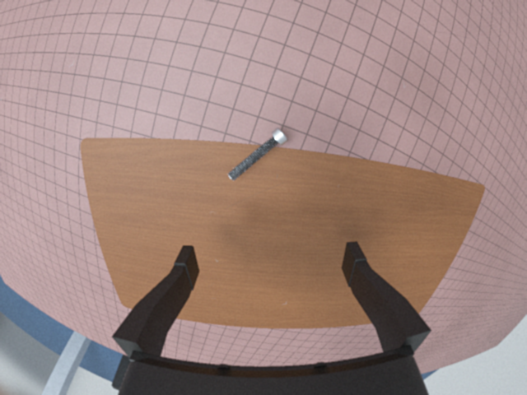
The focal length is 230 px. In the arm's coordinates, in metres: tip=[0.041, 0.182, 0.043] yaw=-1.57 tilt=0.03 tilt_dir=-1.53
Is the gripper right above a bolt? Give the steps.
Bolt: at (258, 153)
Going straight down, the gripper lands at: (267, 217)
Gap right in the image ≈ -0.005 m
Gap up in the image ≈ 0.058 m
Image right, in the arm's axes = (cos(yaw), sin(yaw)) = (cos(-1.57), sin(-1.57)) = (0.001, -1.000)
Image up, in the arm's axes = (-sin(yaw), cos(yaw)) = (1.000, 0.001)
Move = gap right × image right + gap up × image up = -0.005 × (0.001, -1.000) + 0.058 × (1.000, 0.001) = (0.058, 0.005) m
Goal = tip + move = (0.041, 0.182) + (0.058, 0.005) = (0.099, 0.187) m
Length of the move = √(0.058² + 0.005²) = 0.058 m
Lined up (within 0.02 m)? 0.058 ≥ 0.02, so no
